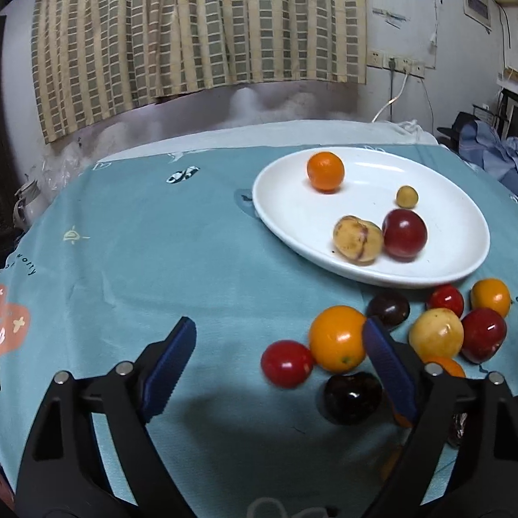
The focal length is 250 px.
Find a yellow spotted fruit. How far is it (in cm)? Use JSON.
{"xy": [357, 238], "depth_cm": 17.4}
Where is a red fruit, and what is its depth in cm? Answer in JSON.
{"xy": [404, 234], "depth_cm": 17.4}
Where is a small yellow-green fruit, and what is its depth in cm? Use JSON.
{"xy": [407, 196], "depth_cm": 24.2}
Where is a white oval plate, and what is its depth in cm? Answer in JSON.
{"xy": [458, 223], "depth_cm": 22.2}
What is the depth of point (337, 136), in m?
0.454
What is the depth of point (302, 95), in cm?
87.8
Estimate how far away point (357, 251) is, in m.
0.176
